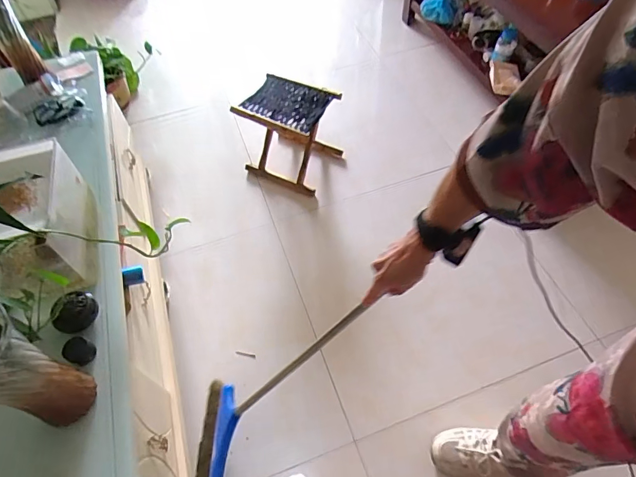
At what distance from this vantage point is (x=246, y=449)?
1.125 m

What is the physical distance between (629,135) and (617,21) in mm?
71

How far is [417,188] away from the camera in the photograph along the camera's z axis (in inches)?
62.35

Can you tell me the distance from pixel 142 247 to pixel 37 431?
41.2 centimetres

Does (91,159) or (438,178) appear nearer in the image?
(91,159)

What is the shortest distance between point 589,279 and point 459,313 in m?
0.406

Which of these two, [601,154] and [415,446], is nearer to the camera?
[601,154]

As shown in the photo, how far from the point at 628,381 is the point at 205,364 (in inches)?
40.73

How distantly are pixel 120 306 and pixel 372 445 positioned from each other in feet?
2.486

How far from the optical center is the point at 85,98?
1.392 m

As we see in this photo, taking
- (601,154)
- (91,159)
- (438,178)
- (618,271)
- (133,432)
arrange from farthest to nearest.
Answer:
(438,178), (91,159), (618,271), (133,432), (601,154)

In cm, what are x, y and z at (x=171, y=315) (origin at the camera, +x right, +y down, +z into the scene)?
(-47.7, 25.0, 134.7)

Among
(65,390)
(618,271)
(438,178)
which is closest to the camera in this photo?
(65,390)

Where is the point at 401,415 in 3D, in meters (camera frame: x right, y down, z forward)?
(0.236, 0.500, 1.156)

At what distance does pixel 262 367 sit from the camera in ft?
4.141

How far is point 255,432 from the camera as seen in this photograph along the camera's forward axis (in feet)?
3.764

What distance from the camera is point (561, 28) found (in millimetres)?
1455

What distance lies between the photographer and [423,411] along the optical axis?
115.7 cm

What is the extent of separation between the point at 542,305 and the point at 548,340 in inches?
4.56

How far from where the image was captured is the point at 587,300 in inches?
49.87

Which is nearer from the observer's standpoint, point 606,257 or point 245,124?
point 606,257

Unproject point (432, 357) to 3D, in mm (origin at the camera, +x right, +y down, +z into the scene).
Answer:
(352, 366, 1257)

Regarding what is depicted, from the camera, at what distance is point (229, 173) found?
1776 mm
